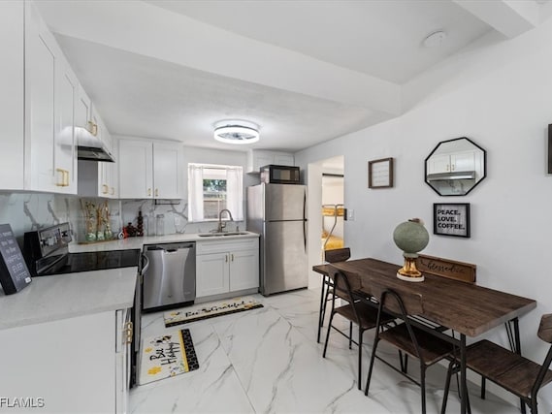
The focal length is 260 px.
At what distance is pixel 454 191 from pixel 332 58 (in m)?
1.41

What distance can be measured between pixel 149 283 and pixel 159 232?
2.81 feet

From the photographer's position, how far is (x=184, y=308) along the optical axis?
10.7 ft

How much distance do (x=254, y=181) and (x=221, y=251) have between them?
1398mm

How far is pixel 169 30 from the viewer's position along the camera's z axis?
157 cm

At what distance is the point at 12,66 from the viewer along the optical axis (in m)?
1.02

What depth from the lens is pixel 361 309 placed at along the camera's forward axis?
2153mm

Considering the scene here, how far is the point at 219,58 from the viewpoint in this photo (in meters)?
1.70

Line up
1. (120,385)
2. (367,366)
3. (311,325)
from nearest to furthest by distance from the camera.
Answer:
(120,385), (367,366), (311,325)

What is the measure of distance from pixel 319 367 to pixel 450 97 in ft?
7.85

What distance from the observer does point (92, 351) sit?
3.96 feet

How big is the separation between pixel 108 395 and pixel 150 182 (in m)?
2.70

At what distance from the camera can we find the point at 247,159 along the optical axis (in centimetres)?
430

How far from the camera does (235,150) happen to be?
4237 millimetres

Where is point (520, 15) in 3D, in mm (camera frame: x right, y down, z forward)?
(1369, -1074, 1395)

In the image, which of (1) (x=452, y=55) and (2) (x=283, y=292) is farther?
(2) (x=283, y=292)

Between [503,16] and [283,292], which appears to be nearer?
[503,16]

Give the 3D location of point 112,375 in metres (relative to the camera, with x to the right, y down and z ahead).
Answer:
(-0.76, 0.78, 1.24)

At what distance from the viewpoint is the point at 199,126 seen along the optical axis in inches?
115

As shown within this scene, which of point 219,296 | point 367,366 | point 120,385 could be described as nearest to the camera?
point 120,385

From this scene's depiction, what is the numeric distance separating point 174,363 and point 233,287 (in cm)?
146

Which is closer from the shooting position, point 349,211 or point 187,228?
point 349,211

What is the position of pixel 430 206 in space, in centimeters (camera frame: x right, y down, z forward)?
(133, -1, 218)
